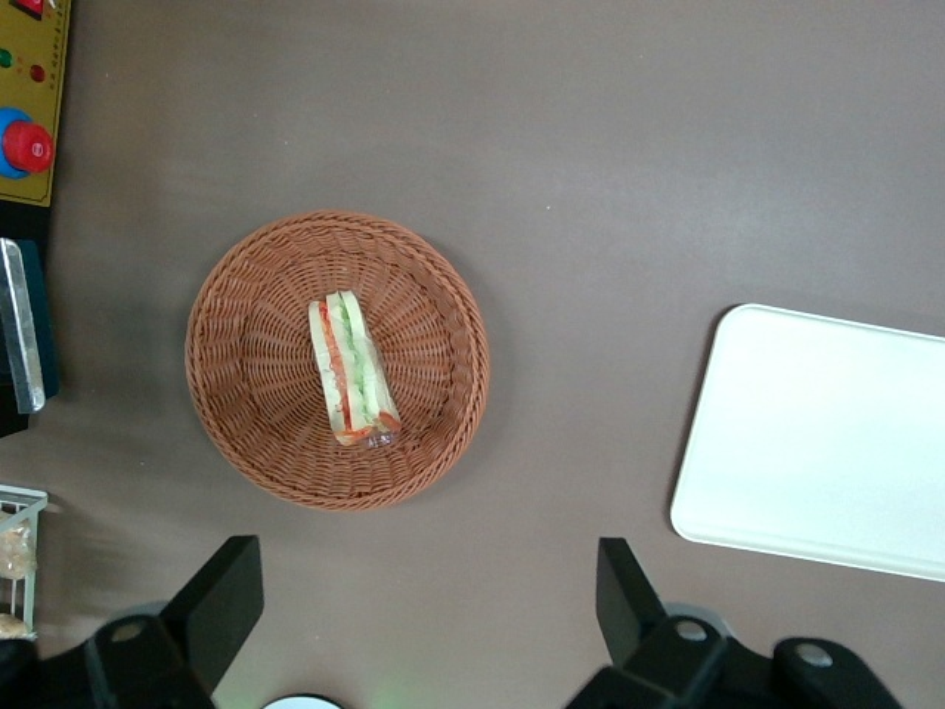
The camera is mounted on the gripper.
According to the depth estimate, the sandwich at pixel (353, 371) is 50 centimetres from the camera.
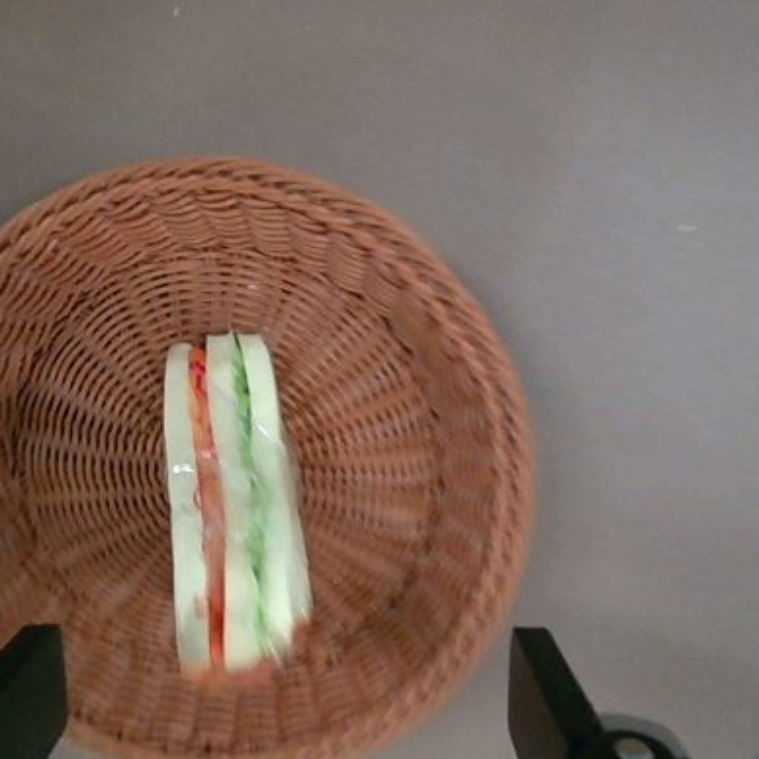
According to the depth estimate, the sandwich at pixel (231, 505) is 30 centimetres from the camera.
